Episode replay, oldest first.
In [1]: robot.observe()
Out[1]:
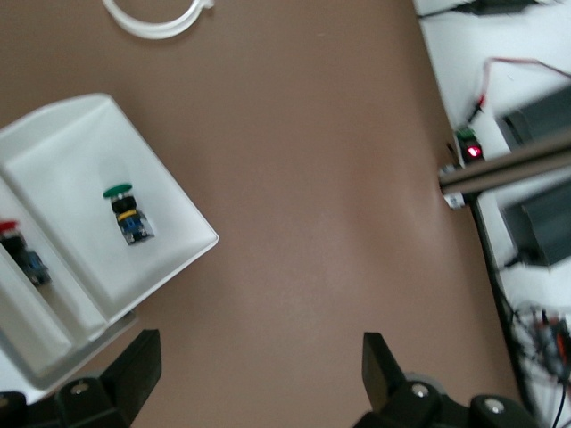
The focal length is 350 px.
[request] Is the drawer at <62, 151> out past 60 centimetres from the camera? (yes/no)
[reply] no
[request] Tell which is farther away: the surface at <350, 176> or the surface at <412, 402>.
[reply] the surface at <350, 176>
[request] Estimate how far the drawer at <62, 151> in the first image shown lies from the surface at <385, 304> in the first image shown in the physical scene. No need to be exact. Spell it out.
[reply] fifty-five centimetres
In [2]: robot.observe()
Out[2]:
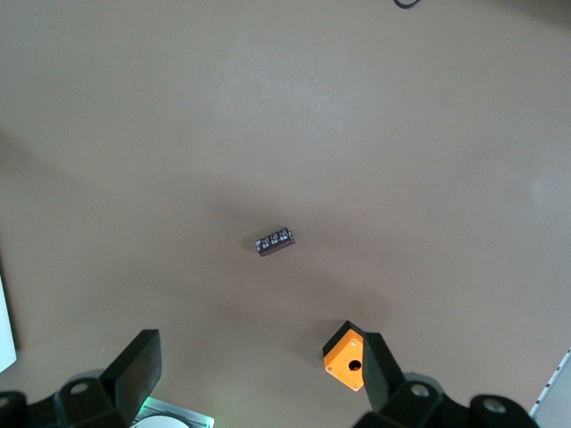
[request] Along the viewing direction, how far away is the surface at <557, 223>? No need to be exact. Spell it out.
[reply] fifty-nine centimetres
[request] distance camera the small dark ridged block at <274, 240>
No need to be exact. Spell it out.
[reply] fifty-eight centimetres
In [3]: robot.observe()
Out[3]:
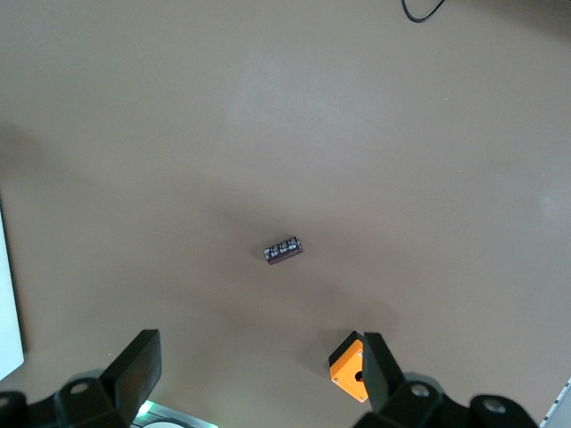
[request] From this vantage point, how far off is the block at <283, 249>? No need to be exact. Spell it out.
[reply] fifty-eight centimetres
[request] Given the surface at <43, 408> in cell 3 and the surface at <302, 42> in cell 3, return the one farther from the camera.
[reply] the surface at <302, 42> in cell 3
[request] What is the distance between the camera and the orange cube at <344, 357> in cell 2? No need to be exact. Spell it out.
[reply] fifty-eight centimetres
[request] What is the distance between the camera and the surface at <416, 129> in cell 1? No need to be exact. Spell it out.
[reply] sixty-three centimetres
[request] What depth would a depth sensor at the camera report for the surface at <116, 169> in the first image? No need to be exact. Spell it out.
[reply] forty-eight centimetres
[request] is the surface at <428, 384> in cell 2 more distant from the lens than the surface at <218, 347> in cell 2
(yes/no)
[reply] no
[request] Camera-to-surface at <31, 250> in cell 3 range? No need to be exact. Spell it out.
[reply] sixty-three centimetres
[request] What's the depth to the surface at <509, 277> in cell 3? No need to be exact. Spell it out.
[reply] sixty-one centimetres
